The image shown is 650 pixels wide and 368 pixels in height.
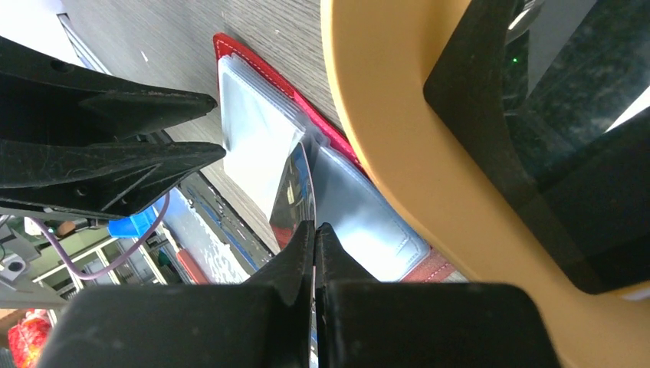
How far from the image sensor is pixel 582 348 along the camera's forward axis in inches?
2.22

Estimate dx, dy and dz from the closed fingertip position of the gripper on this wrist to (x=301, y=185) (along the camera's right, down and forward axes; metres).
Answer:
(-0.006, -0.019, 0.012)

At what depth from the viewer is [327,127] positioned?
144 mm

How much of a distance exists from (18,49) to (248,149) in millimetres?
120

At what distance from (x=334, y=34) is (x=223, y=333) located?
0.052 metres

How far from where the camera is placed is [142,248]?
4.242 m

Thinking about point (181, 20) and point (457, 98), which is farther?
point (181, 20)

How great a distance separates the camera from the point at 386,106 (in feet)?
0.237

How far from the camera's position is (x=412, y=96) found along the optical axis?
76mm

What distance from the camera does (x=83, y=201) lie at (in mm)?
183

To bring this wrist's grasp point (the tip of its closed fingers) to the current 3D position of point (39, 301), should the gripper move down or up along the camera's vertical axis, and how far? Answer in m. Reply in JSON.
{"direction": "down", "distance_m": 0.269}

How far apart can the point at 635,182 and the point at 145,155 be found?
191mm

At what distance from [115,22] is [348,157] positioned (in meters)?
0.321

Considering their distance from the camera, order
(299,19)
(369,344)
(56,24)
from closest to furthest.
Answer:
(369,344)
(299,19)
(56,24)

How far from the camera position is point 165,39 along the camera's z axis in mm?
246

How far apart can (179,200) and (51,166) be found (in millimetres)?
377

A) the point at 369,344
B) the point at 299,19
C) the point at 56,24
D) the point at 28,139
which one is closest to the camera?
the point at 369,344

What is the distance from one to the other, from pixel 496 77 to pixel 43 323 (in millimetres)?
4735

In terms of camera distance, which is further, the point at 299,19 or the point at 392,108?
the point at 299,19

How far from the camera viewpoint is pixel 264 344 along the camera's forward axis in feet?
0.111

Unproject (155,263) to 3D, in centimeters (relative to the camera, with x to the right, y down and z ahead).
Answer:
(-208.3, 94.5, 414.3)

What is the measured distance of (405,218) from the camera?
6.9 centimetres

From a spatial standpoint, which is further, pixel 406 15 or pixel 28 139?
pixel 28 139

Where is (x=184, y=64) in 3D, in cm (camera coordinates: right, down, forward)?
(-10.0, -9.0, 24.1)

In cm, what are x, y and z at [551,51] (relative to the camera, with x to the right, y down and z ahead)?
(3.6, -2.1, 5.1)

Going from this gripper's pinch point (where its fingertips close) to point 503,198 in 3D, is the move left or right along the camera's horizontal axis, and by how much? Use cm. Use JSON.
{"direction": "right", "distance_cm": 4.2}

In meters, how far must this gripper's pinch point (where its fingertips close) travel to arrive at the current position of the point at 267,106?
0.060
